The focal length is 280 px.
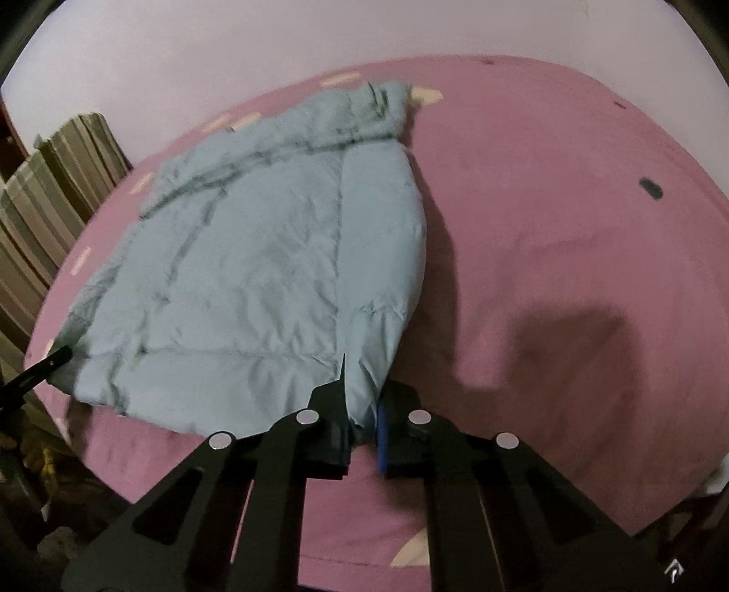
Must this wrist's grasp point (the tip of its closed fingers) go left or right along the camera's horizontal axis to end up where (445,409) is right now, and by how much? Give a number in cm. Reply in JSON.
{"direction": "right", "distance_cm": 4.0}

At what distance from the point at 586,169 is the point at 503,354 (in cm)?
23.4

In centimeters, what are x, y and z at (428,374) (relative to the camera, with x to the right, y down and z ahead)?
(3.4, 4.2, 14.5)

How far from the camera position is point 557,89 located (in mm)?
349

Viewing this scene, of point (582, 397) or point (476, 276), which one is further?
point (476, 276)

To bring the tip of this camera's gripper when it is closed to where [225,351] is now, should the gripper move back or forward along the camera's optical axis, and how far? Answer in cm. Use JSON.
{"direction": "forward", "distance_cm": 3.5}

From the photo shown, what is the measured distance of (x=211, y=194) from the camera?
11.44 inches

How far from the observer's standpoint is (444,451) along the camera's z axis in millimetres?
64

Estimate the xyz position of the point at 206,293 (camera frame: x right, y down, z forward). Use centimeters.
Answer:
(-12.4, -0.2, 19.5)

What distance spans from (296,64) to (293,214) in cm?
77.4

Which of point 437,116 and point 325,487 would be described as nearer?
point 325,487

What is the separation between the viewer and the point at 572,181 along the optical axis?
197mm

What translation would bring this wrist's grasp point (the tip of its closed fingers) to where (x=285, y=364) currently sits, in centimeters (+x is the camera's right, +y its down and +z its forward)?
(-4.5, 0.2, 1.9)

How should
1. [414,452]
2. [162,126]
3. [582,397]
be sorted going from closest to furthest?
[414,452], [582,397], [162,126]

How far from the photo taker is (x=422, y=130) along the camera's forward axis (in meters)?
0.294

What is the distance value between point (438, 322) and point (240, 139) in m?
0.440

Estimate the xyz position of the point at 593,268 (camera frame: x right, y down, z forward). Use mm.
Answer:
(161, -19, 150)

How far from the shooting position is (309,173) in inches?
9.98

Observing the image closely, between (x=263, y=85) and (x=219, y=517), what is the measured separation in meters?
1.015

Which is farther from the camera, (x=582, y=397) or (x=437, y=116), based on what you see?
(x=437, y=116)

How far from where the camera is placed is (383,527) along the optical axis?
0.108 m

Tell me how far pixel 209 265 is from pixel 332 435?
19.2cm

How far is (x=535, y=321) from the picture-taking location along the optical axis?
144 mm

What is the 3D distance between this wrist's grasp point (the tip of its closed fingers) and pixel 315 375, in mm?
30

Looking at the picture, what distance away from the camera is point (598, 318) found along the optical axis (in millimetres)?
132

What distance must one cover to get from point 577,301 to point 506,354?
0.212 ft

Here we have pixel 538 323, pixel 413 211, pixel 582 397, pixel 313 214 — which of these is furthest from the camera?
pixel 313 214
